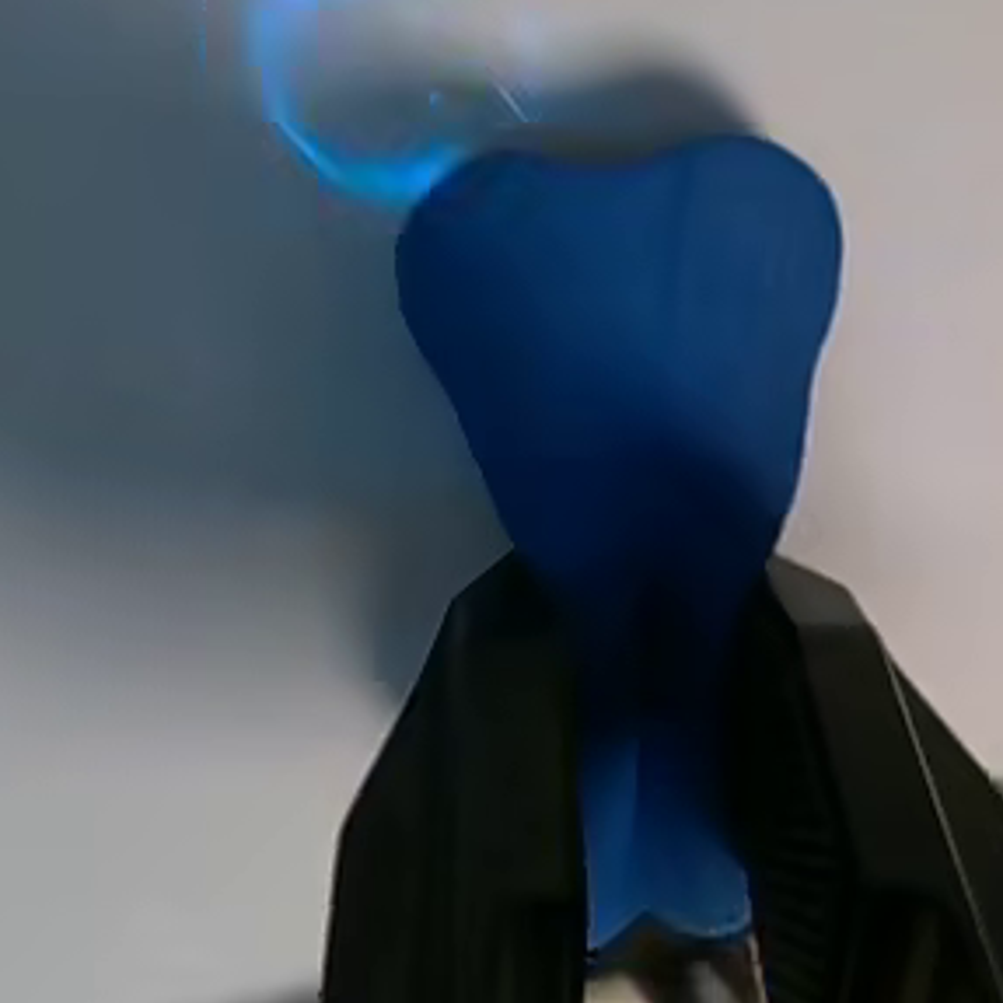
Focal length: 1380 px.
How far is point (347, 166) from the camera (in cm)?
14.4
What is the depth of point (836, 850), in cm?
9.2
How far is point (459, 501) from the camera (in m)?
0.162
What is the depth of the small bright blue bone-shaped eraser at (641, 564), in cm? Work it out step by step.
Physical size ≈ 7.3 cm
Edges: (613, 167), (668, 923)
Size in pixels = √((668 − 613)² + (923 − 167)²) = 758 px
Depth = focal length × physical size ÷ size in pixels = 1380 × 7.3 ÷ 758 = 13.3 cm
